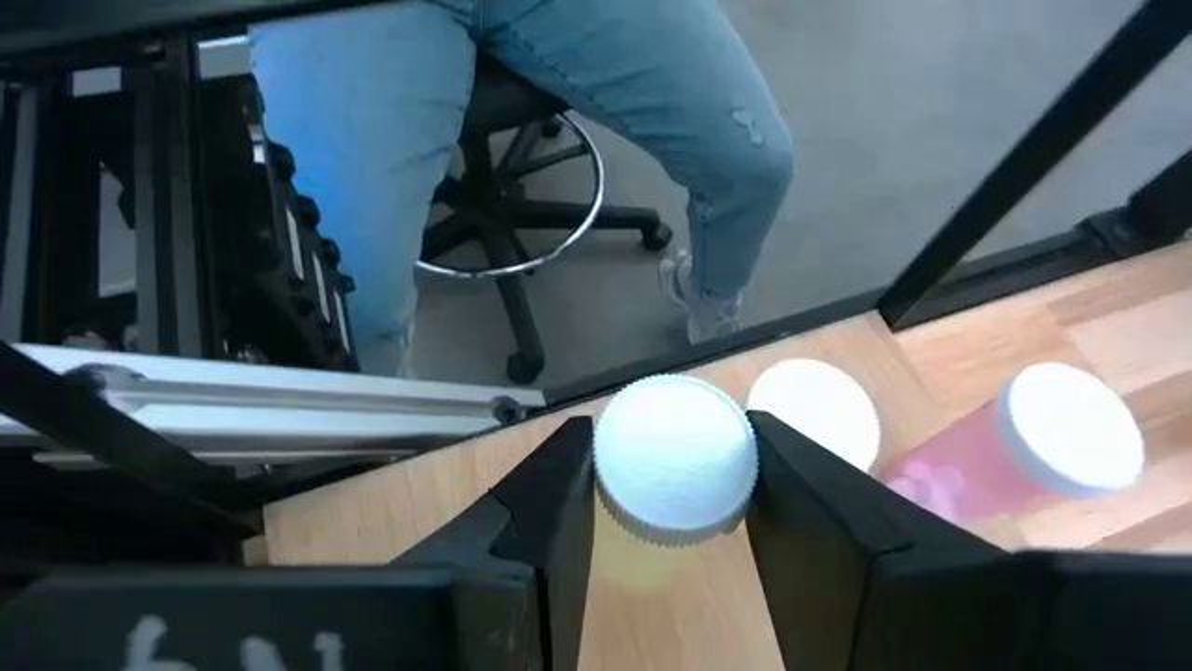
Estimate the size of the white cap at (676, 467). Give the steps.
True size: about 2.6 cm
Edges: (676, 375), (676, 543)
Size in the image = 543 - 375 = 168 px
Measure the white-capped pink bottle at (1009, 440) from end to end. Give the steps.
True size: about 6.5 cm
Edges: (881, 466), (1132, 416)
Size in the image = sqrt((1132 - 881)^2 + (466 - 416)^2) = 256 px
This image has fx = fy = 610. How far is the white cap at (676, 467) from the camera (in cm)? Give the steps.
Distance = focal length * true size / size in the image = 610 * 2.6 / 168 = 9.4 cm
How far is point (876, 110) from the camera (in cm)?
141.0
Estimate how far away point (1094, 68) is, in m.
0.121
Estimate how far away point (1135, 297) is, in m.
0.269
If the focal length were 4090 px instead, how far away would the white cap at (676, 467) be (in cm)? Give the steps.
Distance = focal length * true size / size in the image = 4090 * 2.6 / 168 = 63.3 cm
